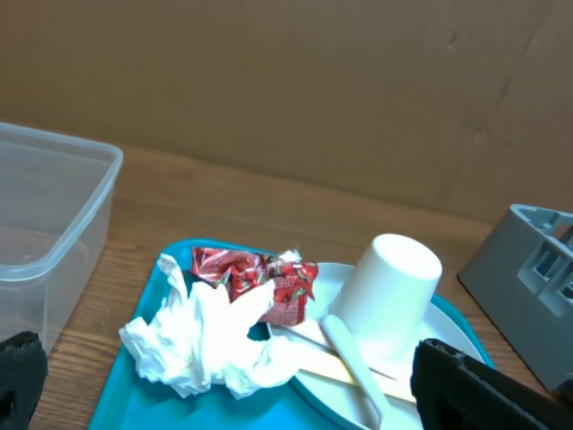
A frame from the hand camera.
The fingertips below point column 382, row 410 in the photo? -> No.
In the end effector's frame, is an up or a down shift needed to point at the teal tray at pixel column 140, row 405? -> Move the gripper down.
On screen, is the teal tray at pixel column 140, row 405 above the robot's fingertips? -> No.
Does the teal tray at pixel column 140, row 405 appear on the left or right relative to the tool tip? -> Left, judging by the image.
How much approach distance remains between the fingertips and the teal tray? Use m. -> Looks like 0.101 meters.
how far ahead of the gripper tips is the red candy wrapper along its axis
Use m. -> The red candy wrapper: 0.213 meters.
